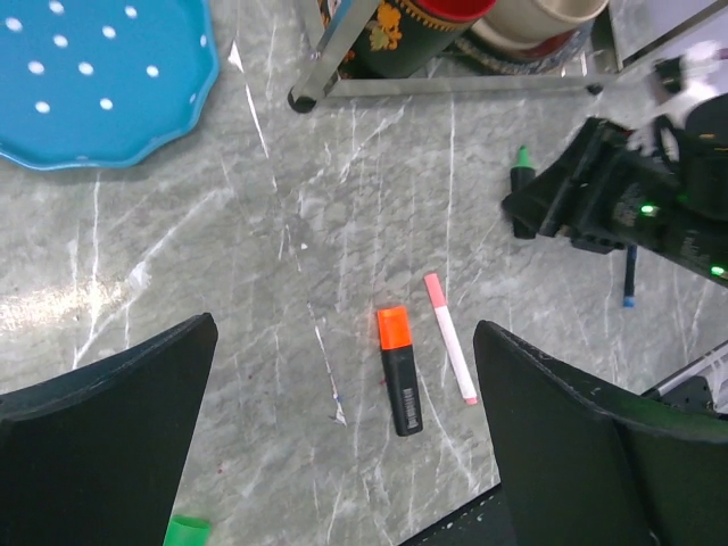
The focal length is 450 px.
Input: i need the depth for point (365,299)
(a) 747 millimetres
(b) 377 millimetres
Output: b
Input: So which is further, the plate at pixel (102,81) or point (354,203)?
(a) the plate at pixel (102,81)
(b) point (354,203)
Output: b
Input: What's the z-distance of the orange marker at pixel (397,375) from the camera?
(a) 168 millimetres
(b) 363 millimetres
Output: b
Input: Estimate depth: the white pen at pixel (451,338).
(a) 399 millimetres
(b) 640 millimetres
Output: a
